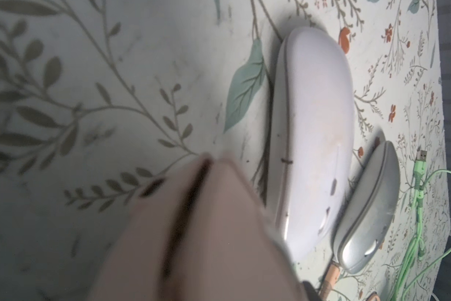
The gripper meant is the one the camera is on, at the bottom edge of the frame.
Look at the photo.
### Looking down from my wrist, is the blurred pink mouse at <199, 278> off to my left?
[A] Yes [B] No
A

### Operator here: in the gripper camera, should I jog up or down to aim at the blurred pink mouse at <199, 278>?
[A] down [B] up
B

